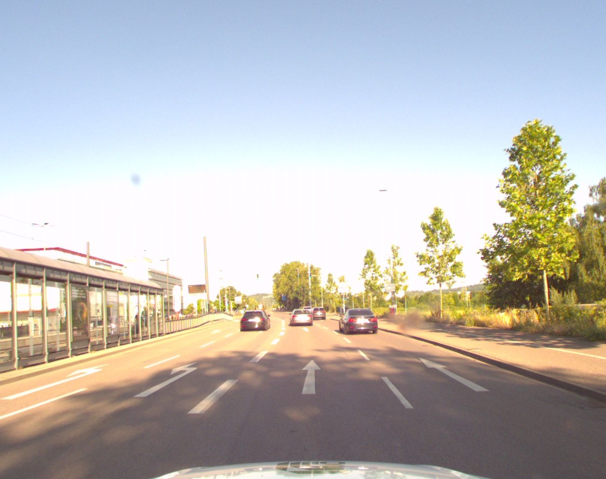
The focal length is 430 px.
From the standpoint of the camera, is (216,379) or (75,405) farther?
(216,379)

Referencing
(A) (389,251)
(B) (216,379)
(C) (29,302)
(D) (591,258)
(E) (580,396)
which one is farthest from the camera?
(D) (591,258)

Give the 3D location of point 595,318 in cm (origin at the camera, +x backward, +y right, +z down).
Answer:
(-1497, 1047, 281)

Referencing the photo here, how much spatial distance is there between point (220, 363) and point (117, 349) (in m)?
6.08

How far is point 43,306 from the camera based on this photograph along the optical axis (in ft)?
39.8

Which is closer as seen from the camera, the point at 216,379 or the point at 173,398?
the point at 173,398

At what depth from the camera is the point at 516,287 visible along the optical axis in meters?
62.0

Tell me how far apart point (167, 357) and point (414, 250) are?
69.6ft

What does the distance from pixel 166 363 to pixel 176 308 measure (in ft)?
56.6

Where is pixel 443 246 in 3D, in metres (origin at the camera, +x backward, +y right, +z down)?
(-31.07, 10.22, 0.63)

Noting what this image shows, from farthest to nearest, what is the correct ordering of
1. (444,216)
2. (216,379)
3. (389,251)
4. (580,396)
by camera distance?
(389,251), (444,216), (216,379), (580,396)

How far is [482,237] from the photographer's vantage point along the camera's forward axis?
1930 centimetres

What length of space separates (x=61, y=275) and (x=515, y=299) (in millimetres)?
74559

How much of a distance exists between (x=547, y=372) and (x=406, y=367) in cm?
313

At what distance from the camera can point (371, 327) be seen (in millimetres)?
21911

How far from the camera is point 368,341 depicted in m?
17.8

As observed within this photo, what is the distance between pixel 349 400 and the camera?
6.64 m

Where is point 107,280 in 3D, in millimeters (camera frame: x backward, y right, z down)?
(-16901, -7778, 1671)

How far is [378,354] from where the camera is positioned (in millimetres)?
13097

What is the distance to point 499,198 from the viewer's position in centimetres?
1829

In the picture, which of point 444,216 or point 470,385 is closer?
point 470,385

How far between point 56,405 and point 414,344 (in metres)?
12.4

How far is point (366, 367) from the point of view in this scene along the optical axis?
1023 cm
